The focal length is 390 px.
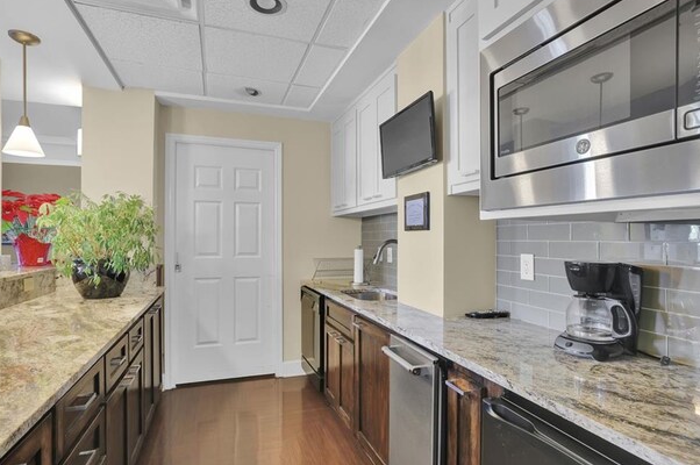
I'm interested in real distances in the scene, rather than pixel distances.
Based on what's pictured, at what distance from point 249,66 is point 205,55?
306 mm

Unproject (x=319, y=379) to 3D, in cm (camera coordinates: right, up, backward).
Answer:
(-25, -119, -319)

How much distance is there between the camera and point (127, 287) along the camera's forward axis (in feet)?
9.88

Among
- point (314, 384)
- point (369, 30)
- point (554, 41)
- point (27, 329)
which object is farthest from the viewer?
point (314, 384)

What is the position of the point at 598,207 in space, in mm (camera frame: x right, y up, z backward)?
(694, 70, -1095)

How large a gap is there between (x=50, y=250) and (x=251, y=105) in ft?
6.27

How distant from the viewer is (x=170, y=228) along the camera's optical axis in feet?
11.5

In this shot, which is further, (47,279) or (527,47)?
(47,279)

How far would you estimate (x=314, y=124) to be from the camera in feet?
13.0

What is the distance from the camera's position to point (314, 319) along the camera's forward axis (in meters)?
3.28

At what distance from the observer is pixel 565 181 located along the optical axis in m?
1.16

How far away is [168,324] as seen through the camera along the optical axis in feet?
11.5

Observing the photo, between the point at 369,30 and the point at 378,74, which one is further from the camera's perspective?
the point at 378,74

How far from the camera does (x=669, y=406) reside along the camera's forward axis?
93 centimetres

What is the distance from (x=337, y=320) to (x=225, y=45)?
1.93 metres

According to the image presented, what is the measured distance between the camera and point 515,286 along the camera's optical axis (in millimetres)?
1961

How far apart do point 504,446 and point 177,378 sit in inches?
125

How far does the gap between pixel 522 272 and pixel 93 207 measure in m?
2.50

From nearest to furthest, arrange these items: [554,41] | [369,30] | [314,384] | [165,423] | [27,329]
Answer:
[554,41], [27,329], [369,30], [165,423], [314,384]

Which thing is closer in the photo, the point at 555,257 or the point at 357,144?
the point at 555,257

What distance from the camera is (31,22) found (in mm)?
2171

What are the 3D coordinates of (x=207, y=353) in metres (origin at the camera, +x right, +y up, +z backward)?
(-1.30, -1.11, -3.62)

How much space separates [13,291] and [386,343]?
2.05 m
